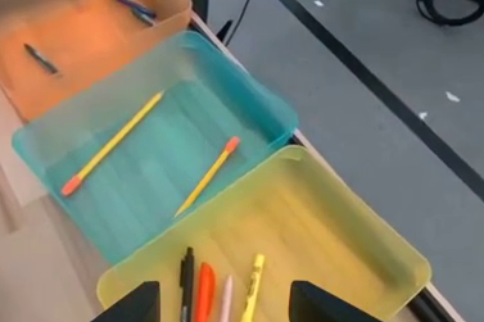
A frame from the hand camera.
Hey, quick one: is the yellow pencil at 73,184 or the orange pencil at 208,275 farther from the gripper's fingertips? yellow pencil
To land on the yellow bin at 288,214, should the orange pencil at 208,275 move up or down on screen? up
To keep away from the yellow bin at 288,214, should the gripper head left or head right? left
